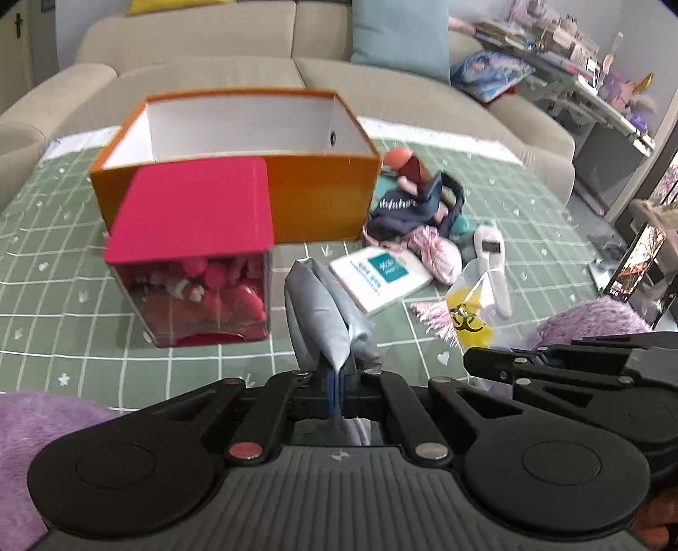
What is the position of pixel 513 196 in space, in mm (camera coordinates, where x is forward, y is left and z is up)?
(563, -357, 180)

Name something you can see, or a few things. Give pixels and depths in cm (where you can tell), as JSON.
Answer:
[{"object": "pink-lidded clear box", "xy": [191, 254]}, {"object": "silver fabric pouch", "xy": [326, 315], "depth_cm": 14.0}, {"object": "green grid mat", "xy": [64, 305]}]

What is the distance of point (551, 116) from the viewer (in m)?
1.50

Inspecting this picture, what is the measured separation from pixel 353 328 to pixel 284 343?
0.16 meters

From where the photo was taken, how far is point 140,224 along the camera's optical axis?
187 millimetres

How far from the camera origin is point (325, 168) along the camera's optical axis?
0.966 ft

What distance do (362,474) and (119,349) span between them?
0.933 ft

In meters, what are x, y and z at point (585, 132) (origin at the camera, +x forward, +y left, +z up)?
(1.549, -1.758, 1.083)

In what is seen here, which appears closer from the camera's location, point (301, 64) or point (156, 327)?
point (156, 327)

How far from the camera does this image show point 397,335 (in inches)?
12.23

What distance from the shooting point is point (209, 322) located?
9.57 inches

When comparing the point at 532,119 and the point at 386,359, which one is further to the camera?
the point at 532,119

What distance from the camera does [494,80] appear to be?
3.167ft

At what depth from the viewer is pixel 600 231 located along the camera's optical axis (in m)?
1.46

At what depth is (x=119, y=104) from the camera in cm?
58.8

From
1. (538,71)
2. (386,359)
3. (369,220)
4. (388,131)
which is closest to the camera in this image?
(386,359)

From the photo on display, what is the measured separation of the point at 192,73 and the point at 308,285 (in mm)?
988

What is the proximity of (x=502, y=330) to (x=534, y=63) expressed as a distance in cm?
139.8
